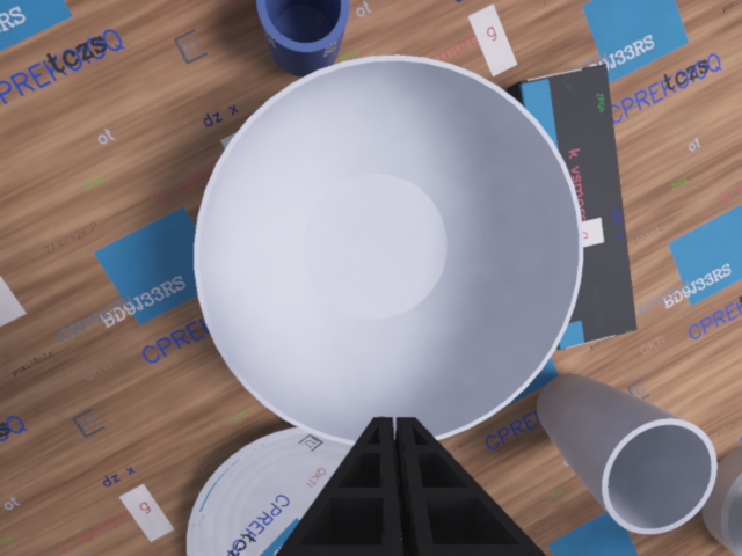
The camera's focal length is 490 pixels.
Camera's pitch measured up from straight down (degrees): 12°
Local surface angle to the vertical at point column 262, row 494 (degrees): 90°
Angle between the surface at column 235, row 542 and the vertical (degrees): 69°
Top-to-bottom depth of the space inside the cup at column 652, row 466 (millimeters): 86 mm
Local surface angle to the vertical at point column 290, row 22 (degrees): 90°
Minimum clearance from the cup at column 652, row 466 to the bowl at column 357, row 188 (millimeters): 52 mm
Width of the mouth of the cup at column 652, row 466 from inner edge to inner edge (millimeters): 57 mm
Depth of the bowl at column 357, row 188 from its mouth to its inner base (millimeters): 72 mm
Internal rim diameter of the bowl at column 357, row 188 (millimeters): 177 mm
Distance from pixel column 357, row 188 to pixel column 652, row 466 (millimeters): 237 mm
